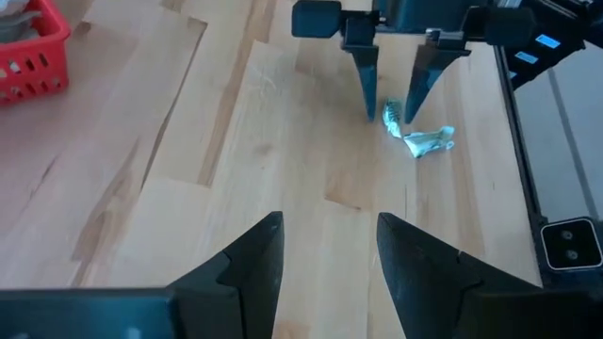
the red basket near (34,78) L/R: Left
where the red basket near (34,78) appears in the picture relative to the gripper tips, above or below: Above
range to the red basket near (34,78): 7.4 in
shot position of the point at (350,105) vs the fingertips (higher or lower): Higher
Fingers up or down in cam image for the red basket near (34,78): Up
